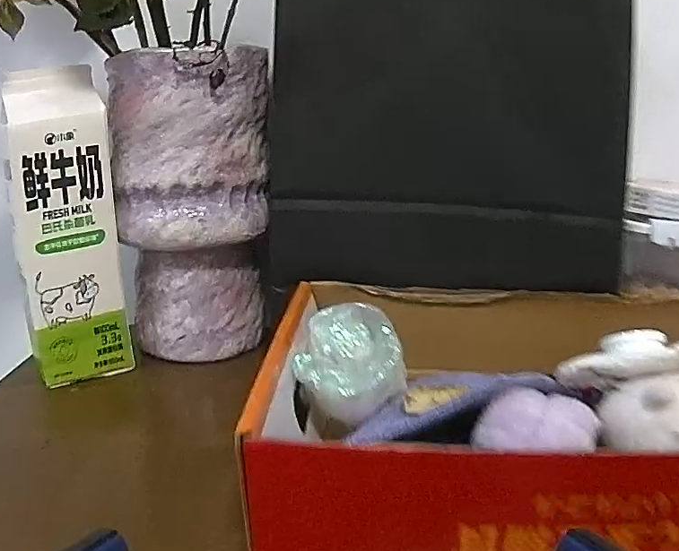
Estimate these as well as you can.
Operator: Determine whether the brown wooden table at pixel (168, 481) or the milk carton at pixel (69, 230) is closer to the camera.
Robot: The brown wooden table.
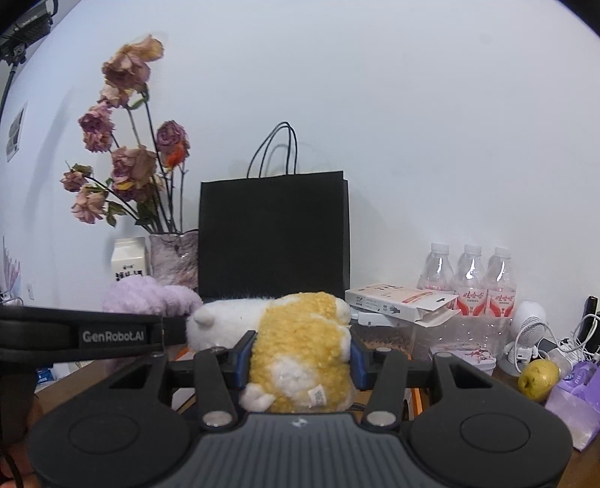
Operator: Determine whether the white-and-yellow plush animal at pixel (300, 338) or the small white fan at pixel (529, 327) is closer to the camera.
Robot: The white-and-yellow plush animal.
